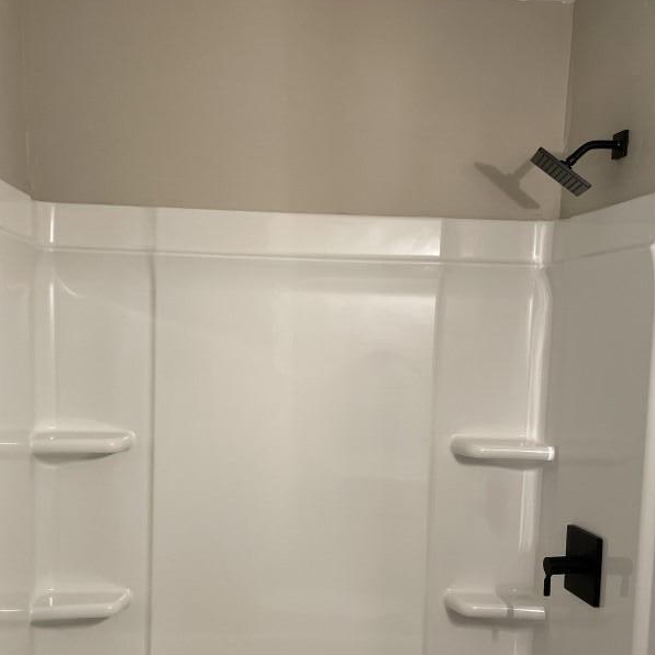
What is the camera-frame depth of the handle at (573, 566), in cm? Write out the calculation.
Edges: (575, 524), (575, 597)
Real size across the line of sight ~ 18.8 cm
Size in pixels = 597 - 524 = 73 px
Focal length ~ 840 px
Depth = focal length * real size / size in pixels = 840 * 18.8 / 73 = 216.3 cm
